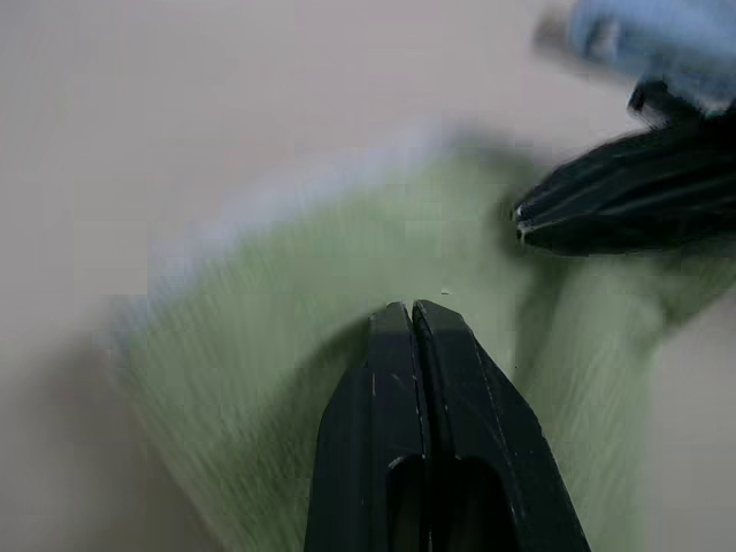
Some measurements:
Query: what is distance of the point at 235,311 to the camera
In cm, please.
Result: about 9.6 cm
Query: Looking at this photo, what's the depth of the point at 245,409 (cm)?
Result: about 8.4 cm
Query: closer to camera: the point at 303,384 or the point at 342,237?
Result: the point at 303,384
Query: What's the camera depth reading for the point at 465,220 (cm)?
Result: about 14.2 cm
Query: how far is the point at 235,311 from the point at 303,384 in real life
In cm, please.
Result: about 2.2 cm
